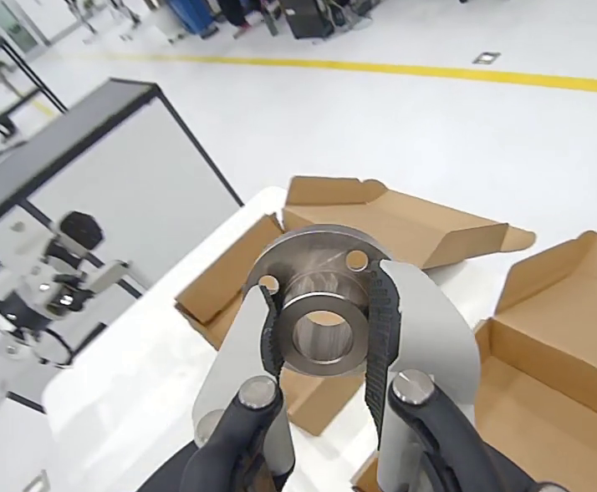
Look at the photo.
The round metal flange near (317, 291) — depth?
13 cm.
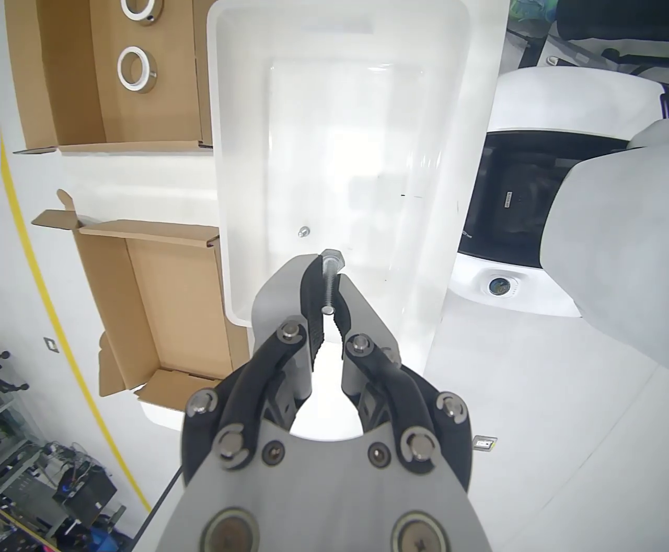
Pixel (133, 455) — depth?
217 cm.
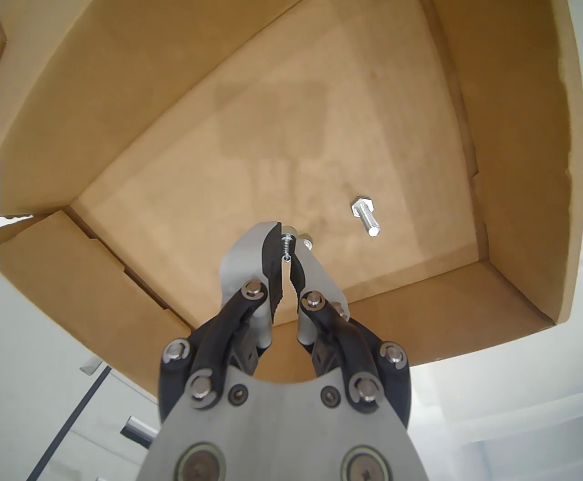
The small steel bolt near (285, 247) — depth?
12 cm.
